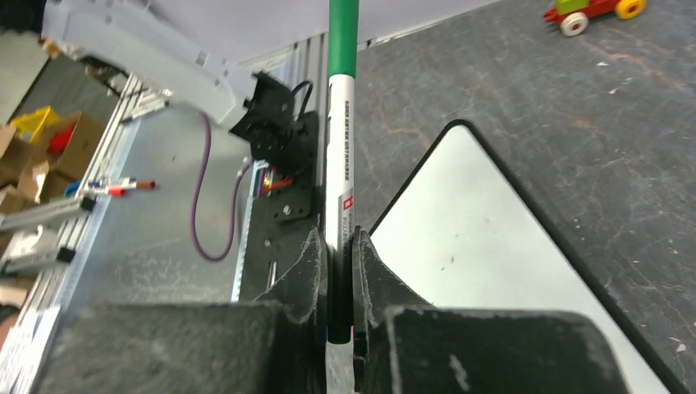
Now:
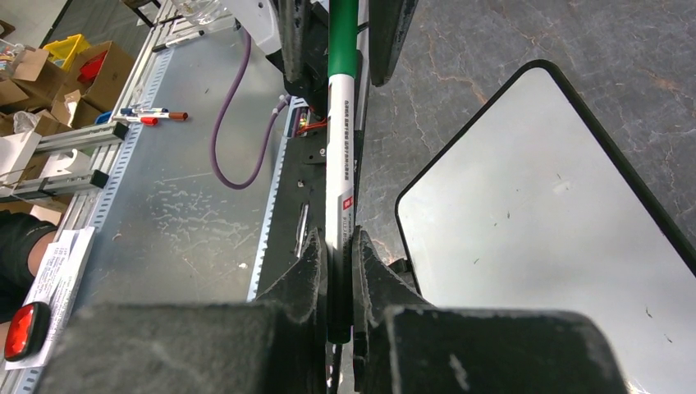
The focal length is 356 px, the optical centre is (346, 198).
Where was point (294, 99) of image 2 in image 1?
[257, 162]
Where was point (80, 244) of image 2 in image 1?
[45, 325]
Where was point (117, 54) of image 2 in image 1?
[88, 123]
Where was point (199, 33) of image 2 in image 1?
[165, 104]
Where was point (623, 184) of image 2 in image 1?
[537, 225]
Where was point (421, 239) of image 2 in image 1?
hidden
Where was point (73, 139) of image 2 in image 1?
[38, 217]
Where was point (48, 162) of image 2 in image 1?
[11, 243]
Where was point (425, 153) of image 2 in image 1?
[382, 202]
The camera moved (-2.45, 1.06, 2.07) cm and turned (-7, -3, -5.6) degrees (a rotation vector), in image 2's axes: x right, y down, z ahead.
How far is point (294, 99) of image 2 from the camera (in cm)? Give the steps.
In image 1: (257, 162)
Lens distortion: small
Corrected for the turn = (257, 162) rotated by (7, 3, 5.6) degrees = (281, 110)
Parallax in x = 281 - 294 = -13 px
Pixels from centre = 281 - 346 = -65 px
Depth = (focal length * move right - pixels from centre * move ahead) / parallax = (356 * (-2.45) - (-65) * 2.07) / (-13) = (-872.2 - (-134.55)) / (-13) = -737.65 / (-13) = 56.7 cm
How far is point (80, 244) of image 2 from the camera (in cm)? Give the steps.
In image 1: (45, 325)
Lens distortion: small
Corrected for the turn = (45, 325) rotated by (7, 3, 5.6) degrees = (76, 247)
Parallax in x = 76 - 80 = -4 px, too small to triangulate
Estimated depth ≈ 60.0 cm
